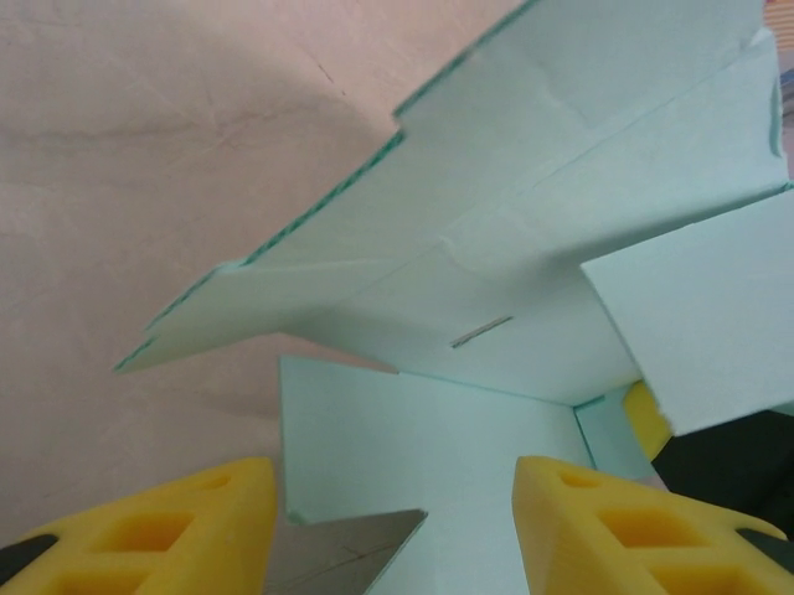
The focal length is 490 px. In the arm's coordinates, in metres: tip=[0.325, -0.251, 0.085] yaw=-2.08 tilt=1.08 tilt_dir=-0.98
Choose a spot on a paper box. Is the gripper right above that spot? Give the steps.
Paper box: pixel (558, 186)
Spot straight below the gripper: (335, 490)
Offset right in the image: about -0.001 m
Offset up in the image: about 0.043 m
Image right, in the arm's axes = (cos(yaw), sin(yaw)) = (cos(-2.08), sin(-2.08)) = (-0.487, -0.873)
Image up, in the arm's axes = (-sin(yaw), cos(yaw)) = (0.873, -0.487)
Move = offset right * image right + offset up * image up = -0.001 * (-0.487, -0.873) + 0.043 * (0.873, -0.487) = (0.038, -0.020) m
New position = tip + move = (0.325, -0.251) + (0.038, -0.020) = (0.363, -0.271) m
Distance to move = sqrt(0.038^2 + (-0.020)^2) = 0.043 m
Lined up (within 0.02 m)? 0.043 >= 0.02, so no
